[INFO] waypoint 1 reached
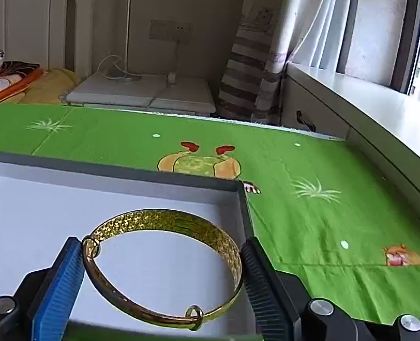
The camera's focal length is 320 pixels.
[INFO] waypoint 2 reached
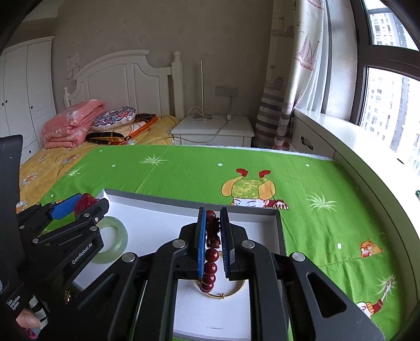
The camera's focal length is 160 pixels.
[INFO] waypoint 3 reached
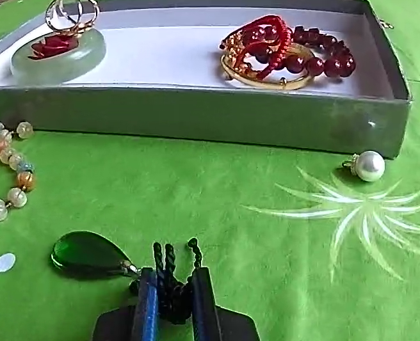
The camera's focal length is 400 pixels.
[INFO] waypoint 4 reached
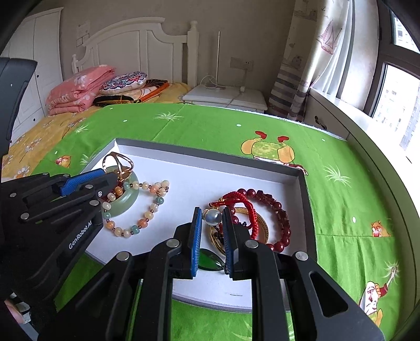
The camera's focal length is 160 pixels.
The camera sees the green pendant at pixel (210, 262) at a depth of 13.4 centimeters.
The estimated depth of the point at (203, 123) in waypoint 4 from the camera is 33.6 centimeters.
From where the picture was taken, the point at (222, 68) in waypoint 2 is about 105.5 centimeters away.
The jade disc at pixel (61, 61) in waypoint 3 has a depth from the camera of 26.1 centimeters.
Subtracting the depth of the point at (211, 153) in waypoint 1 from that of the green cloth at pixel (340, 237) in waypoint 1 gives -12.3 centimeters.
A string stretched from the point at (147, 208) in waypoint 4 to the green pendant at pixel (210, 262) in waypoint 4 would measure 9.6 centimeters.
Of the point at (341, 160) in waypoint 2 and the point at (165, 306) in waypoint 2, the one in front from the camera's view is the point at (165, 306) in waypoint 2.
